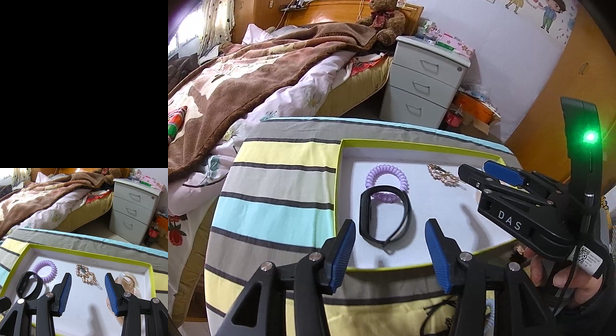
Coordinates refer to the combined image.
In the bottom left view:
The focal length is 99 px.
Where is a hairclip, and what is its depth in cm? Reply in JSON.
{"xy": [86, 275], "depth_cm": 18.8}
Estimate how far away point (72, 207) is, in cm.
63.1
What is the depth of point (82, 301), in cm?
15.7
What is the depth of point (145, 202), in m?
0.603
